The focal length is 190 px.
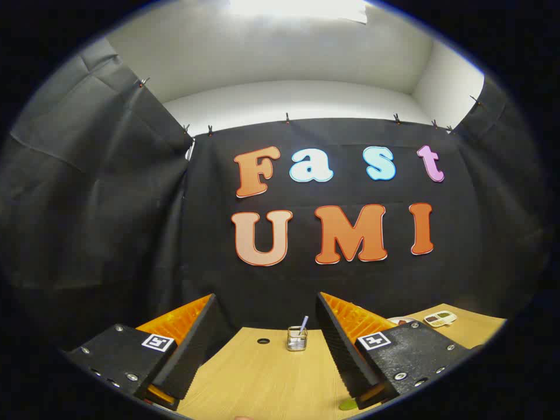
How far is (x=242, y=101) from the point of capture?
1702 millimetres

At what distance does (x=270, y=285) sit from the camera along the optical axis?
841 millimetres

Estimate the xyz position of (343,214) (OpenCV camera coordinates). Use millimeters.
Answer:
(314, 23, 911)

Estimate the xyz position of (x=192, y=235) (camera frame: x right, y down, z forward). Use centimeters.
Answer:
(-48.0, 15.8, 96.9)

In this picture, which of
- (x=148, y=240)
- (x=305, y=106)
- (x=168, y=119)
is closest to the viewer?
(x=148, y=240)

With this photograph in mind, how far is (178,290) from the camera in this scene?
0.824 meters

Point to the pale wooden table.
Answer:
(263,379)

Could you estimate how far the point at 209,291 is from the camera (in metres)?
0.852

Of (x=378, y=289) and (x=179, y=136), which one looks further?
(x=179, y=136)

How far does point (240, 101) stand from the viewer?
67.03 inches

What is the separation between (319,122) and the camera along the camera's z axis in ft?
3.803

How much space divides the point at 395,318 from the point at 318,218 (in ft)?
2.411

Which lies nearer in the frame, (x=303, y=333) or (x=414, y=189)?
(x=303, y=333)

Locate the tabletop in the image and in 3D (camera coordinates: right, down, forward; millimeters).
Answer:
[263, 340], at (-60, 636, 628)

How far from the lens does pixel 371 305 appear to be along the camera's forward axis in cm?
74.4

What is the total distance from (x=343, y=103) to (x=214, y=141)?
4.442 ft

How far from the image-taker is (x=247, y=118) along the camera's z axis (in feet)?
5.167

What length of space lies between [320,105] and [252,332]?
2087 millimetres

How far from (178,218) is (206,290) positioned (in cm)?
48.2
